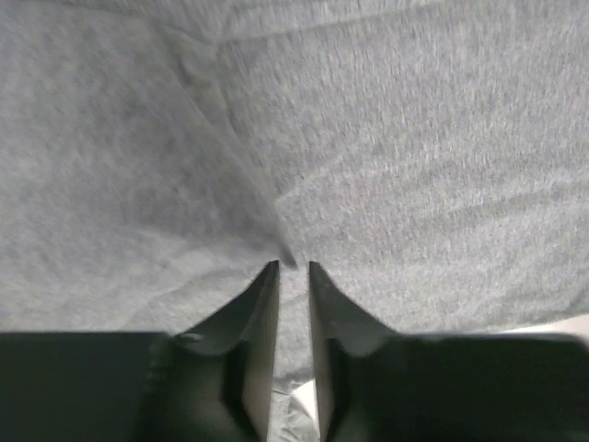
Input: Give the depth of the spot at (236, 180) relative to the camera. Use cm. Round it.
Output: 17 cm
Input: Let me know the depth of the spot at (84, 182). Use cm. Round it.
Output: 16 cm
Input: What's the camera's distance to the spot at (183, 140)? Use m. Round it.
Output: 0.16 m
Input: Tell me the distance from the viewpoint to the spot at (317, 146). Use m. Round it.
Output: 0.17 m
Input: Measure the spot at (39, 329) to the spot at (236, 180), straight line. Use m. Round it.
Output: 0.14 m
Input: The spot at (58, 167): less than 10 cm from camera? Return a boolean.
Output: false
